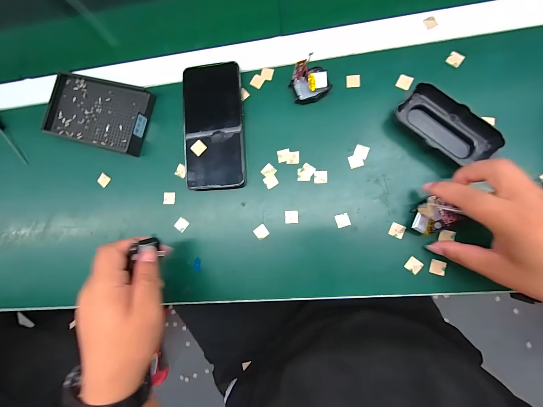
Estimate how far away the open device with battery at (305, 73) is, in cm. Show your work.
Edge pixels: (294, 94), (326, 70)
Physical size across the view ≈ 4.9 cm
Apparent size = sqrt((326 - 294)^2 + (94 - 70)^2) = 40 px
Focal length ≈ 250 px
Distance = focal length * physical size / apparent size = 250 * 4.9 / 40 = 30.6 cm
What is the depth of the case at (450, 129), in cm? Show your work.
Edge pixels: (408, 96), (489, 157)
Physical size across the view ≈ 11.5 cm
Apparent size = sqrt((489 - 408)^2 + (157 - 96)^2) = 101 px
Distance = focal length * physical size / apparent size = 250 * 11.5 / 101 = 28.5 cm
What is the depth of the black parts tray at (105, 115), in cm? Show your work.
Edge pixels: (49, 98), (148, 125)
Physical size across the view ≈ 14.2 cm
Apparent size = sqrt((148 - 49)^2 + (125 - 98)^2) = 103 px
Distance = focal length * physical size / apparent size = 250 * 14.2 / 103 = 34.5 cm
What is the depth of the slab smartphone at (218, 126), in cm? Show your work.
Edge pixels: (210, 64), (216, 189)
Physical size across the view ≈ 16.3 cm
Apparent size = sqrt((216 - 210)^2 + (189 - 64)^2) = 125 px
Distance = focal length * physical size / apparent size = 250 * 16.3 / 125 = 32.6 cm
